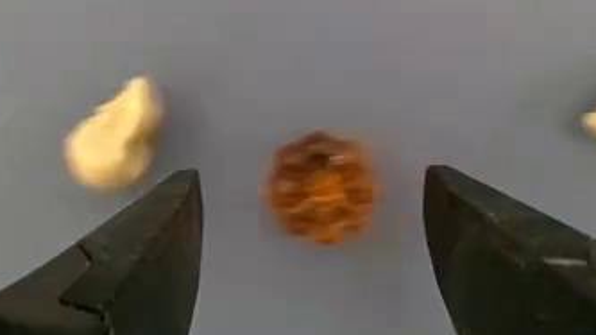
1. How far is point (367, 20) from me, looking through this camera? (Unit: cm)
12.3 cm.
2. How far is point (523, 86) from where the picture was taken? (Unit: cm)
12.6 cm.
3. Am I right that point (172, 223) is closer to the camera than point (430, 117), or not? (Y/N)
Y.
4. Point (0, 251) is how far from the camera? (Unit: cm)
13.0 cm.
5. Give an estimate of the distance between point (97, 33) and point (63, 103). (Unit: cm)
1.7 cm.
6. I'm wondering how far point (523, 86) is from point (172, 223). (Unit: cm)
8.2 cm.
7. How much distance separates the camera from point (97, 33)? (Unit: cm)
12.2 cm.
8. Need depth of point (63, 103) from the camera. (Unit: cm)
12.5 cm.
